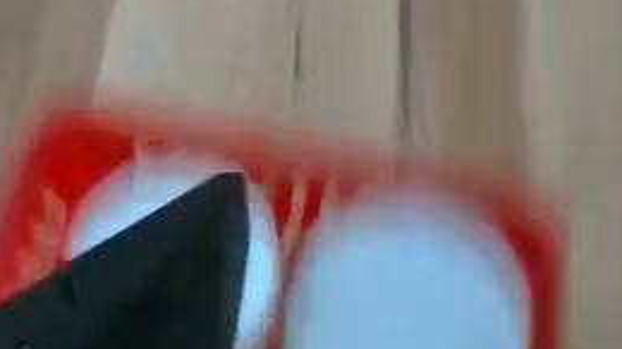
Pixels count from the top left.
deeper object, the spot at x=70, y=135 vs the spot at x=278, y=99: spot at x=278, y=99
the spot at x=175, y=295 depth estimate (inches): 3.2
the spot at x=522, y=185 ↔ the spot at x=70, y=135 distance (inches): 5.1
depth of the spot at x=522, y=185 (inches): 8.9
